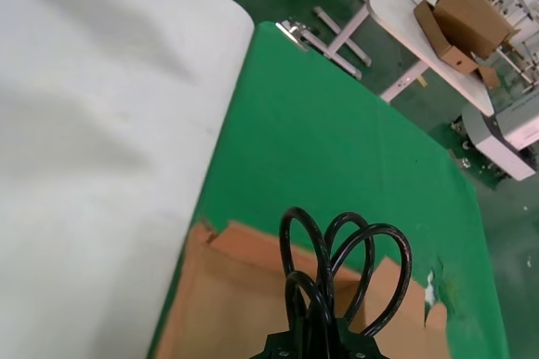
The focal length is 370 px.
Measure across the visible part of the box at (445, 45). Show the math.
Actual size ≈ 29.7 cm
Edge pixels: (416, 7), (467, 73)
Apparent size = sqrt((467 - 416)^2 + (73 - 7)^2) = 83 px
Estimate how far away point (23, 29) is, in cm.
36.8
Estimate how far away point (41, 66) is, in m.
0.363
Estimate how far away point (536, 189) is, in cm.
371.9
